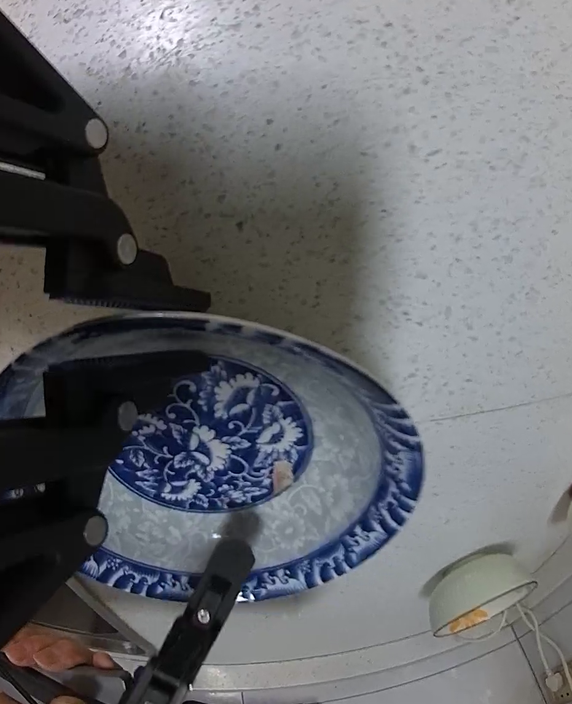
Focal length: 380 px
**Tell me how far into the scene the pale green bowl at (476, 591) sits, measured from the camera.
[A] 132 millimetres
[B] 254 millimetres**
[B] 254 millimetres

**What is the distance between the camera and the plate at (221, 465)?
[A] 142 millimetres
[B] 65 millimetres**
[A] 142 millimetres

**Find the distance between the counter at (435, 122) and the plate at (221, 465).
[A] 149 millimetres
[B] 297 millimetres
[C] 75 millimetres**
[A] 149 millimetres

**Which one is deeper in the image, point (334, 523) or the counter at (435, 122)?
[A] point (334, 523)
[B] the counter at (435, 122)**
[A] point (334, 523)

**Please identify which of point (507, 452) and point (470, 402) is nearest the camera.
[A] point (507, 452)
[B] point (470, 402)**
[B] point (470, 402)

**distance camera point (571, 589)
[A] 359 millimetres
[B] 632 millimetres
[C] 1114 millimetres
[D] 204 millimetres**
[A] 359 millimetres

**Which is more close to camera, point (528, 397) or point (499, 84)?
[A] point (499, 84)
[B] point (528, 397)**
[A] point (499, 84)

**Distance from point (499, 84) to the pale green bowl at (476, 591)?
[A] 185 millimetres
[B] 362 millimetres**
[B] 362 millimetres

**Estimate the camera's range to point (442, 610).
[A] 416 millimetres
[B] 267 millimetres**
[B] 267 millimetres

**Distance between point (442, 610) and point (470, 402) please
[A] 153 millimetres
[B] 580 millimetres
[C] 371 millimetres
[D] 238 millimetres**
[D] 238 millimetres

